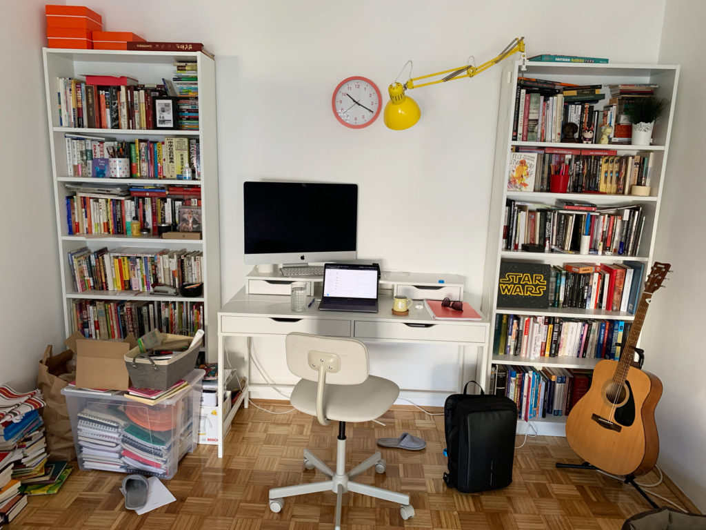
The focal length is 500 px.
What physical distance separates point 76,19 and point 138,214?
102cm

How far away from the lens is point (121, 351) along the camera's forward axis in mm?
2316

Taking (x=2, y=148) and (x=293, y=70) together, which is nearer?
(x=2, y=148)

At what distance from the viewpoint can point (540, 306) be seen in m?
2.73

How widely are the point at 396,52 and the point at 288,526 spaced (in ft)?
7.81

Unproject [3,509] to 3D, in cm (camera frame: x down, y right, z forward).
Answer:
(98, -140, 203)

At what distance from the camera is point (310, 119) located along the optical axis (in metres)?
2.84

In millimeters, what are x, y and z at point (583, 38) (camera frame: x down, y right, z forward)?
(-1207, 1229, 2688)

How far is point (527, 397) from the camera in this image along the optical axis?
282cm

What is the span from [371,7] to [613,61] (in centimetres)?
133

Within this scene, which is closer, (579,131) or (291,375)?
(579,131)

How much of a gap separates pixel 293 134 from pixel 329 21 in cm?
63

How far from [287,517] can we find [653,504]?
1.63 m

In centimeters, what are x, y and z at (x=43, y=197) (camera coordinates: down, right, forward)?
(-36, -164, 268)

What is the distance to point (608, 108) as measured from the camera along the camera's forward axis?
2639 millimetres

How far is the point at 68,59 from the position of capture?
2.77 m

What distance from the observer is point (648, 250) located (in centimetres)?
260

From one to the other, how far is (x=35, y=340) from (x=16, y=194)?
76 centimetres

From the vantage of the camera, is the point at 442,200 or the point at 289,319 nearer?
the point at 289,319

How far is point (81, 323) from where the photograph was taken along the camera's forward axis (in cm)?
290

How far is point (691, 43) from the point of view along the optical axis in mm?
2414
